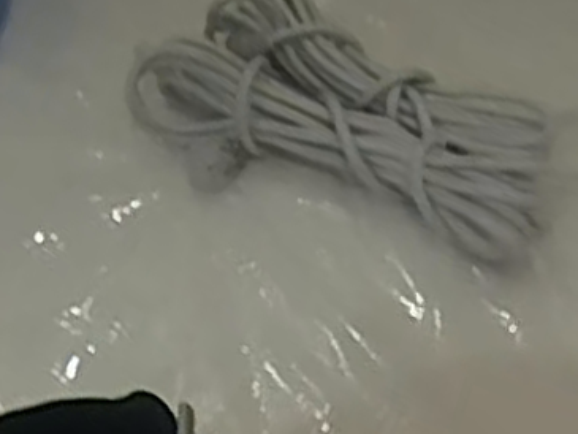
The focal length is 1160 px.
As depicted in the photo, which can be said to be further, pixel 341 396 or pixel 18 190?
pixel 18 190

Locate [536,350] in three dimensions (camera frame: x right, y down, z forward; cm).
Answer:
(13.6, 7.3, 62.6)

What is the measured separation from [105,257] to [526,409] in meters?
0.270

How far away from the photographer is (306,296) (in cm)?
66.0

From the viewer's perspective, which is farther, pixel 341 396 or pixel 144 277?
pixel 144 277

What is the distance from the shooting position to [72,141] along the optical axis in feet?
2.375

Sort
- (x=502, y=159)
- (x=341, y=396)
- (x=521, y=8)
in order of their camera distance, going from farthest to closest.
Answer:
(x=521, y=8) > (x=502, y=159) > (x=341, y=396)

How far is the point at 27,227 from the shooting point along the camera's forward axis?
0.722 metres

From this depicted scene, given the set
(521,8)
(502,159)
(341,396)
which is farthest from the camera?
(521,8)

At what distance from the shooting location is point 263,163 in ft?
2.316

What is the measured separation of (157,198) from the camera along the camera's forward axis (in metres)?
0.709

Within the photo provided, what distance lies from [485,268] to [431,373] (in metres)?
0.078

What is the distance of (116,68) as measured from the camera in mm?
726

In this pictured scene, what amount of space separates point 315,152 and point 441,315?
0.431 feet

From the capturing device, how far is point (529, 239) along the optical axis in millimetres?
652

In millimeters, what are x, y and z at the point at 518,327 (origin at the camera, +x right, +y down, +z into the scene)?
(127, 61, 630)

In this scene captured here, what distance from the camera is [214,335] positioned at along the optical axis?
0.675 metres

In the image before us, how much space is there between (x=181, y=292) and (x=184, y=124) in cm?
10.8

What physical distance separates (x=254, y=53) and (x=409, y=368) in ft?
0.765

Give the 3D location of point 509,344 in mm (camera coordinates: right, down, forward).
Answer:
(120, 69, 622)

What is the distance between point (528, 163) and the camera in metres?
0.678

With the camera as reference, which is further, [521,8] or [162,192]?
[521,8]

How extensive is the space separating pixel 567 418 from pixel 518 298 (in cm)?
7.5
